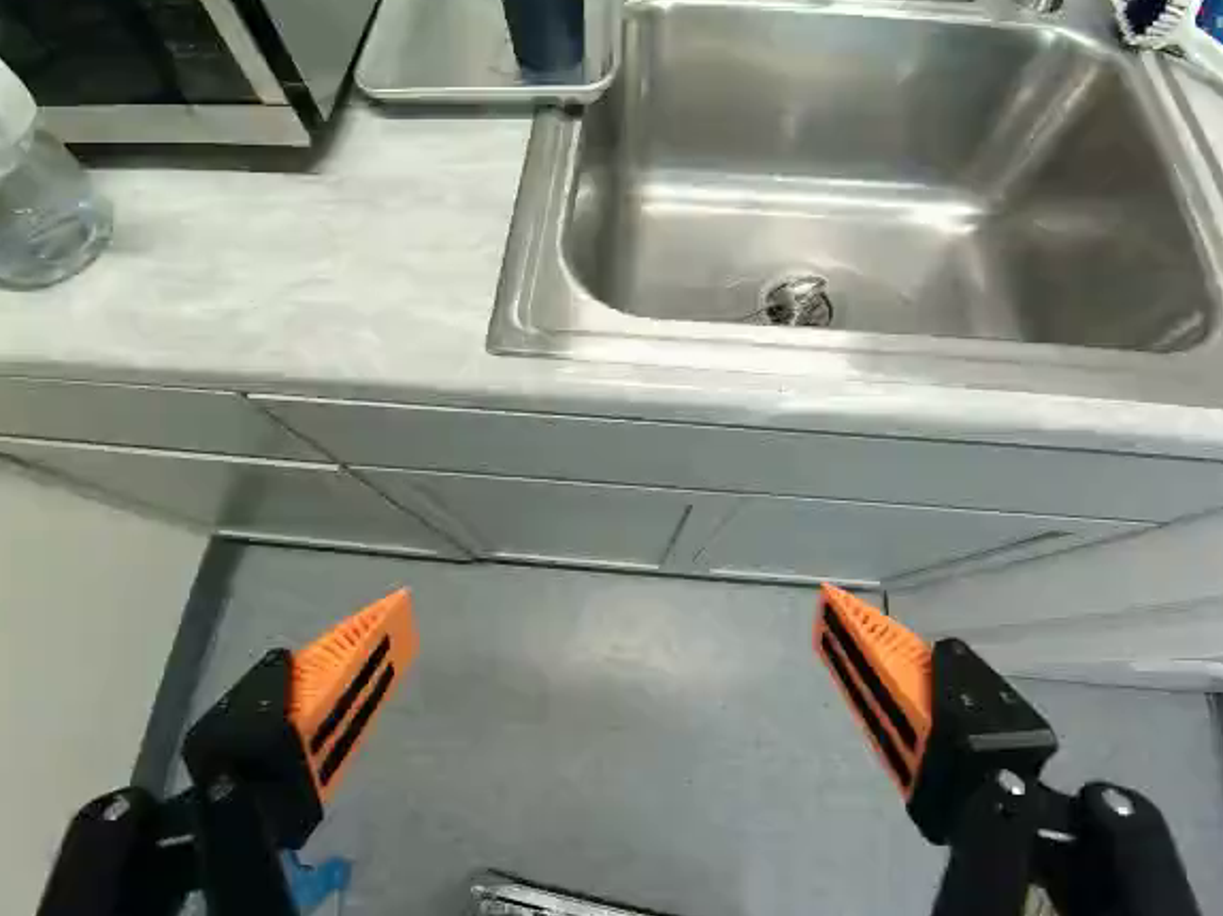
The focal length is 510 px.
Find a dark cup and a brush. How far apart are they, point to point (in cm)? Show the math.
Dark cup: at (542, 1), depth ≈ 42.8 cm
Brush: at (1158, 9), depth ≈ 45.5 cm
Gap across the image ≈ 58.7 cm
Depth gap = 45.5 − 42.8 = 2.7 cm
Total distance = √(gap across the image² + depth gap²) = √(58.7² + 2.7²) = 58.8 cm
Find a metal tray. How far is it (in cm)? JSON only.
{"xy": [410, 47], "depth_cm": 48.0}
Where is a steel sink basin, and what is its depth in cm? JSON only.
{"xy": [827, 141], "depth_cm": 63.4}
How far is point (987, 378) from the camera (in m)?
0.37
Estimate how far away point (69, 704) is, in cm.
81.6
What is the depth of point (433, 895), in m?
0.97
